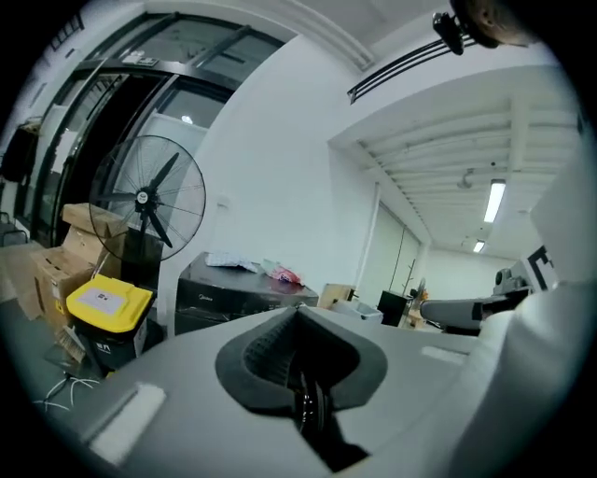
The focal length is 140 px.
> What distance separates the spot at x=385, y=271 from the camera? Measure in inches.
Its depth is about 110.6 in.
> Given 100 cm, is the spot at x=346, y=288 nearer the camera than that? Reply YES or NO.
NO
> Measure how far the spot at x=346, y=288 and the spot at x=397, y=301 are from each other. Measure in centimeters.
About 78.5 cm, straight-line.
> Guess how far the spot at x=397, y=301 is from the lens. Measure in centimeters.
The spot at x=397, y=301 sits about 165.3 cm away.
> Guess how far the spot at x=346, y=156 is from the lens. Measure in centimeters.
Roughly 167.8 cm.
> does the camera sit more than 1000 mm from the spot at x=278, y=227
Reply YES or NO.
YES
